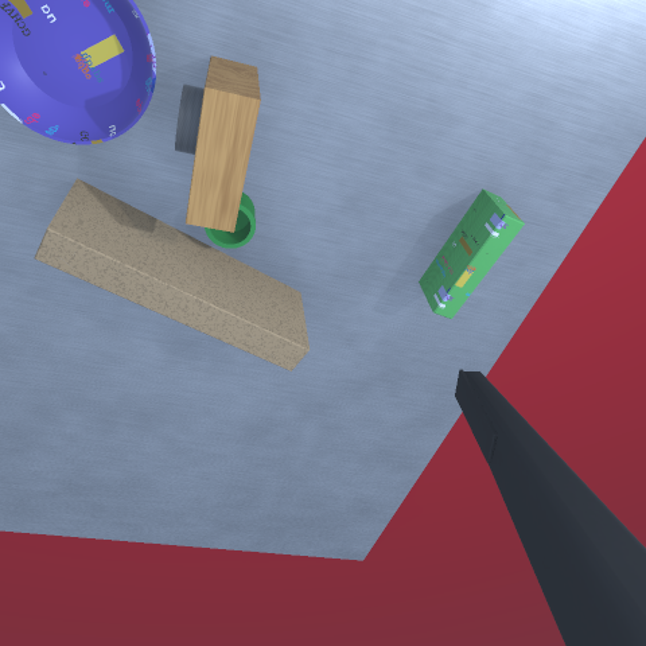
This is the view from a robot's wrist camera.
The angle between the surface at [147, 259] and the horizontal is 90 degrees.
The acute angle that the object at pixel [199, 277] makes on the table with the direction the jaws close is 33 degrees.
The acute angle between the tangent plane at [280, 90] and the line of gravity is 90 degrees.
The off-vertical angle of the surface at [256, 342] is 90 degrees.
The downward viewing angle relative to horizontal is 52 degrees.
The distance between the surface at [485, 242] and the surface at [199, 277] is 19.4 centimetres.
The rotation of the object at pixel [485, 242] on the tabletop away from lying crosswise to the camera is 63 degrees.
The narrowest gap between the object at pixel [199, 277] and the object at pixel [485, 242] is 9.5 centimetres.
